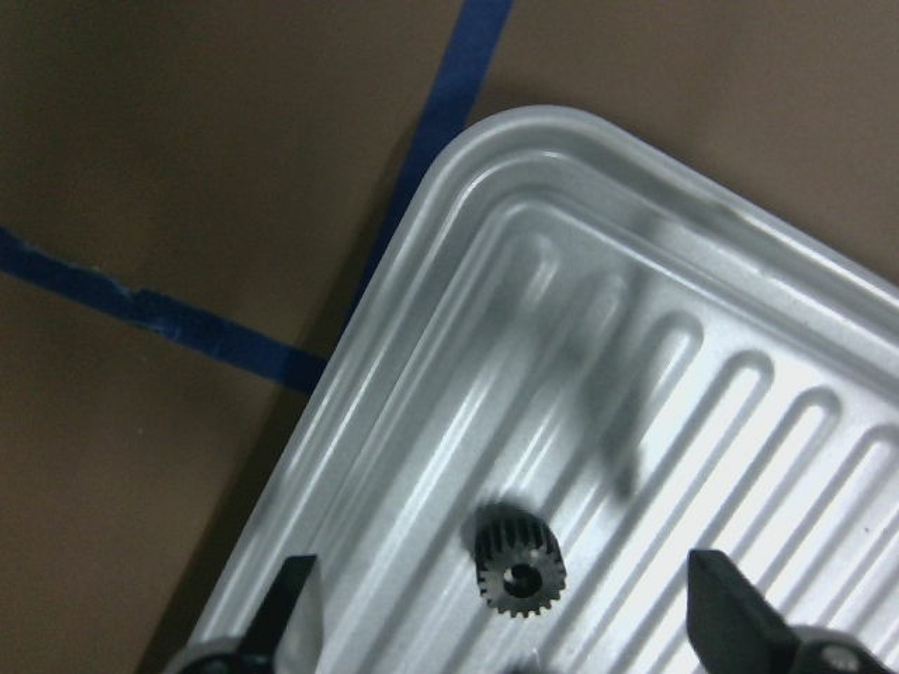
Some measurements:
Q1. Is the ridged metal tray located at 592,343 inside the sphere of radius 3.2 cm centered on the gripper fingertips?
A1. Nope.

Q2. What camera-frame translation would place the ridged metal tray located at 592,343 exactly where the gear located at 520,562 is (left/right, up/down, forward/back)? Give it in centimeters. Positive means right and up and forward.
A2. -1.7, -5.2, +0.1

